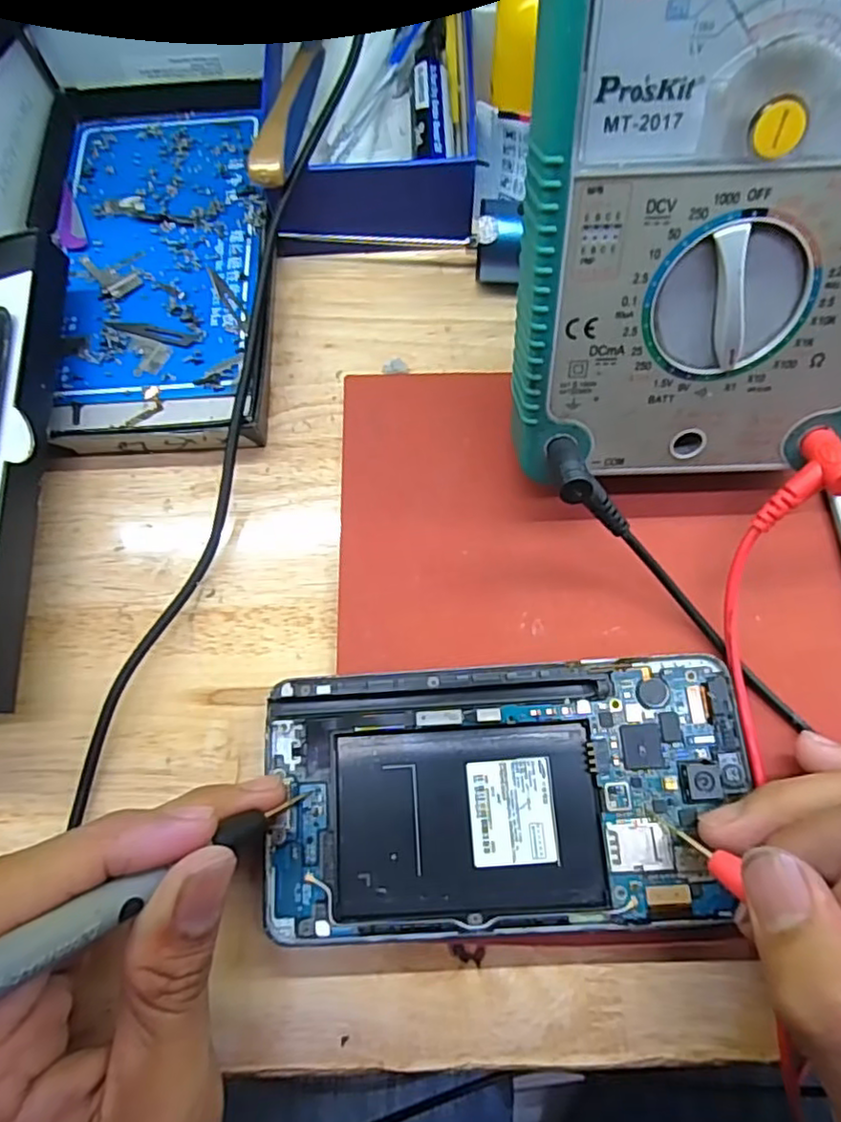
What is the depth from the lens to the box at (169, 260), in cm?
26.6
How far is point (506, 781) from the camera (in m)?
0.195
